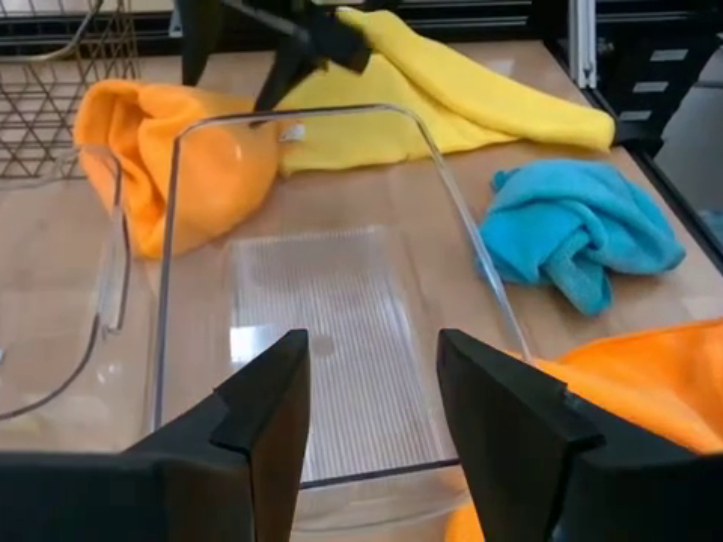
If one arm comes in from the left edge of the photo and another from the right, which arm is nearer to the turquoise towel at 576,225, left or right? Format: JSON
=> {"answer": "right"}
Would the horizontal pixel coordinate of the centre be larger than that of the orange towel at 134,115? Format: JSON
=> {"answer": "yes"}
